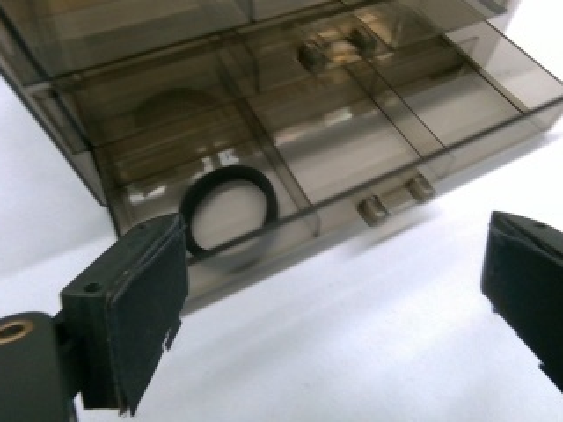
| the drawer handle at [396, 199] distance from viewpoint | 162mm. |
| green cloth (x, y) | Not in frame. |
